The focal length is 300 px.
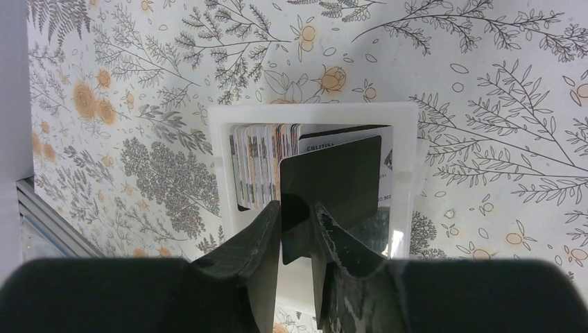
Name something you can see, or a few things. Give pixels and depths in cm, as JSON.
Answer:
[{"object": "white box", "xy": [312, 111], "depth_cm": 15.7}, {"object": "black credit card", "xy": [333, 187], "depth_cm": 15.4}]

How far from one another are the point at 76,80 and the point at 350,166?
37.4 centimetres

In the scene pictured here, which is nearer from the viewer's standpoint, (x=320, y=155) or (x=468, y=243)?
(x=320, y=155)

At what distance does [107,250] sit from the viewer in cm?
44.2

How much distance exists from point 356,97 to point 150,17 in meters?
0.214

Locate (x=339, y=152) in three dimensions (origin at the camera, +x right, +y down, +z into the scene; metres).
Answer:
(0.022, -0.009, 0.152)

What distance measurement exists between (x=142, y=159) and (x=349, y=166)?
0.280 m

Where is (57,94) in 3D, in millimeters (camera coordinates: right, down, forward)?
(-312, -98, 387)

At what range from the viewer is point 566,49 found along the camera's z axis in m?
0.160

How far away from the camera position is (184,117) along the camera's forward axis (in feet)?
0.976

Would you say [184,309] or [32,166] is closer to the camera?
[184,309]

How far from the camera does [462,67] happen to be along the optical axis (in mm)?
184

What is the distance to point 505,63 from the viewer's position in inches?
6.84

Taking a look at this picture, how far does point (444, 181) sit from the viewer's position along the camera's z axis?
0.207 meters

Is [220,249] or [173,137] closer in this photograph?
[220,249]

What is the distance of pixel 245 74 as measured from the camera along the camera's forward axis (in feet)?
0.830

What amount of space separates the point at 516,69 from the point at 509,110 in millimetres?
23

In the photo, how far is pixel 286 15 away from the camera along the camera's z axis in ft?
0.734
